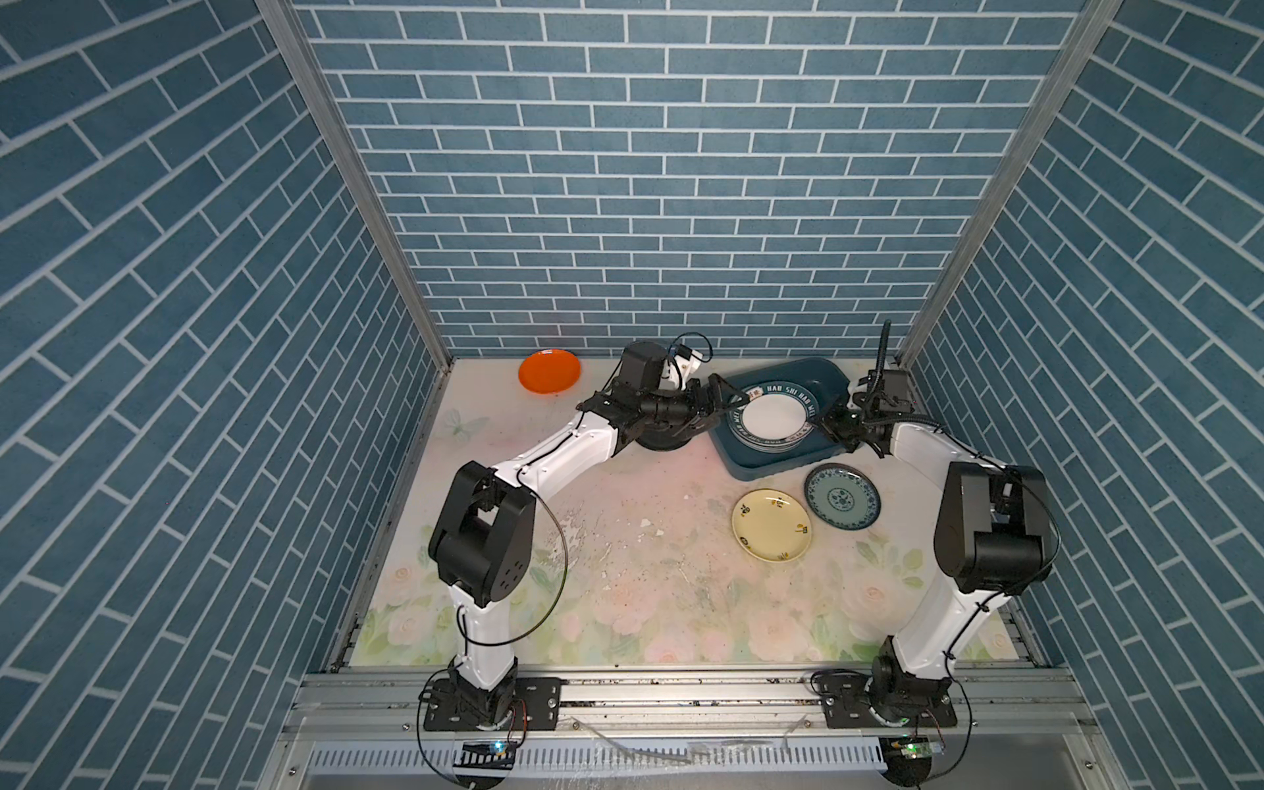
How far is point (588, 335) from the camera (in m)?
1.24
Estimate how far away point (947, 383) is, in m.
1.12
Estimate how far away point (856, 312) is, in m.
1.18
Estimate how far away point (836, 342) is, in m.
1.25
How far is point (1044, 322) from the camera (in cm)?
83.4
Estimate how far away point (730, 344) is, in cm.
125.5
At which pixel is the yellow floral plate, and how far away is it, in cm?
(768, 525), 95.4 cm
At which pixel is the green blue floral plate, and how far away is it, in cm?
(845, 497), 99.0 cm
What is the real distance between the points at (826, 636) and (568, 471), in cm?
55.6
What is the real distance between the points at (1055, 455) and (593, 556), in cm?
81.8
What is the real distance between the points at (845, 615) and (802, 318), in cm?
67.3
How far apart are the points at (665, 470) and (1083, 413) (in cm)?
71.7
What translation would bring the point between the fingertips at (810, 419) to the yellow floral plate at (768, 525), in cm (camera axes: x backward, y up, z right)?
4.7, -20.7, -9.8
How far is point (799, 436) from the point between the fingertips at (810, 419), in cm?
5.2
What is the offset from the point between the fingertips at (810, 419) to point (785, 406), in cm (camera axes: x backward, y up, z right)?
-9.2, 2.6, -2.9
